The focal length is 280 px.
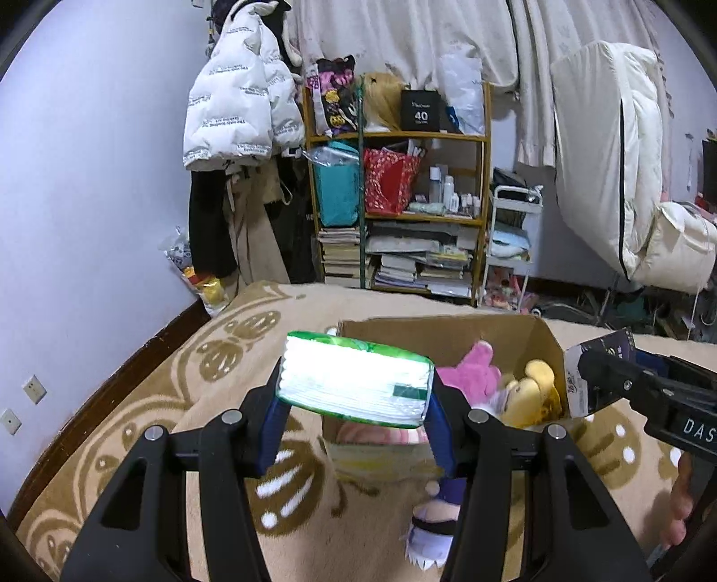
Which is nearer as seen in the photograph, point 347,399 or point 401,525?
point 347,399

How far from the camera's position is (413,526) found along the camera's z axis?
164 millimetres

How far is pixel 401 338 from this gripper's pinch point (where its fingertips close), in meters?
0.180

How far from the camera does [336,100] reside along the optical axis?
0.826 meters

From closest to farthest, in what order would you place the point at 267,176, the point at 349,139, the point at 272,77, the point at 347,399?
the point at 347,399 < the point at 272,77 < the point at 349,139 < the point at 267,176

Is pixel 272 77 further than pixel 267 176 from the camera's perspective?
No

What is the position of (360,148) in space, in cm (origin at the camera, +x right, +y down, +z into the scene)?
(2.1, -50.7, 88.6)

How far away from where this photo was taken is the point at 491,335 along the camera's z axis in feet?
0.969

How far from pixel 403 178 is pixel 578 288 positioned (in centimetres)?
111.0

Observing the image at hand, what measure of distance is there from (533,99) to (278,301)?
3.820ft

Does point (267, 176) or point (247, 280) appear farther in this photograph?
point (247, 280)

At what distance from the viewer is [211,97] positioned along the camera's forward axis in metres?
0.607

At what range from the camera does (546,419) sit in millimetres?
199

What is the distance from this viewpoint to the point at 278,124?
796mm

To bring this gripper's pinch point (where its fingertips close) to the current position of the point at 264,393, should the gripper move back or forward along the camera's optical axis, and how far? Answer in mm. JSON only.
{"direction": "back", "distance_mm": 43}

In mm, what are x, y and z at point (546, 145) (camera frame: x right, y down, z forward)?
(722, -553, 742)

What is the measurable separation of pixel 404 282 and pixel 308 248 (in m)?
0.440

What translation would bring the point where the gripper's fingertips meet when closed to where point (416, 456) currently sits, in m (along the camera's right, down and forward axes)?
(0.049, 0.095, 0.057)

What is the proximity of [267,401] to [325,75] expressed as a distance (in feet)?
3.416

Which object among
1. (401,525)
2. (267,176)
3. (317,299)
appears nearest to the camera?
(401,525)

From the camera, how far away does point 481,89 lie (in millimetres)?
702

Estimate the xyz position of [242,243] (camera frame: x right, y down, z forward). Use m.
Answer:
(-0.462, -0.200, 1.067)

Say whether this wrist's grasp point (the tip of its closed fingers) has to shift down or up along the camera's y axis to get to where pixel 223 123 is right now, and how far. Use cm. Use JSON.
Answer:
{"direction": "up", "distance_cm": 53.7}

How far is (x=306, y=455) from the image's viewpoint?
0.264m

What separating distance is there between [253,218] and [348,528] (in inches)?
41.90

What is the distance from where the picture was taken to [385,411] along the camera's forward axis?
3.37 inches

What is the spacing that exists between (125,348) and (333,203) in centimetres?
105.9
